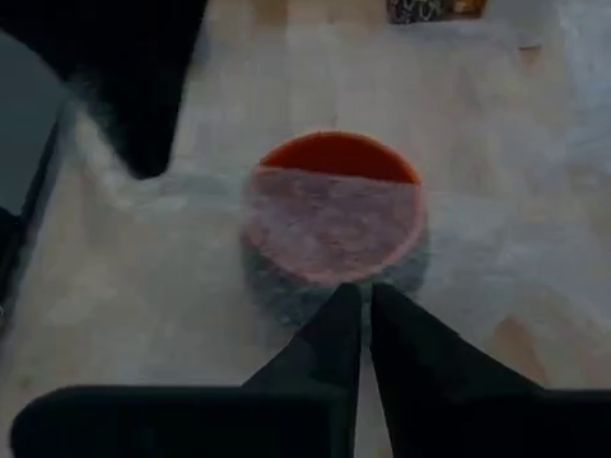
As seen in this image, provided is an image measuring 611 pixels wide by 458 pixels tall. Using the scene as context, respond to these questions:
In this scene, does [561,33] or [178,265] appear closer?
[178,265]

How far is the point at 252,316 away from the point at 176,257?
78 mm

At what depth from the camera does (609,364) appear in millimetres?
244

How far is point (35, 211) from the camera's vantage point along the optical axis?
35.1 cm

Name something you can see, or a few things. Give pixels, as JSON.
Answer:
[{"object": "wrap", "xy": [357, 275]}]

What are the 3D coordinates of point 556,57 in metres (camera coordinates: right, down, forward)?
(0.251, -0.171, 0.399)

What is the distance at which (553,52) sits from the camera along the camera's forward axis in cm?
40.2

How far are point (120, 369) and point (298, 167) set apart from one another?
0.585 ft

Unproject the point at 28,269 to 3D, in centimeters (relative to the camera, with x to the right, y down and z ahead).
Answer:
(-21.0, 3.1, 32.1)

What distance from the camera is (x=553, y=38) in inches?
16.25

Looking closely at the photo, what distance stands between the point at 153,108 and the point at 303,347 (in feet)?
0.42

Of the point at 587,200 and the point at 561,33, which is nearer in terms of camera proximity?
the point at 587,200

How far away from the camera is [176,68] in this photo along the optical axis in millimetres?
162

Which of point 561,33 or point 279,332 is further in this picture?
point 561,33

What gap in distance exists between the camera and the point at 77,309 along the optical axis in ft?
0.98

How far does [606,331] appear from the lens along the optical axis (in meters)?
0.26

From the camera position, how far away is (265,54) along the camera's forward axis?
1.438 ft

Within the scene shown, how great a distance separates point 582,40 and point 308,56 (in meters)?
0.28
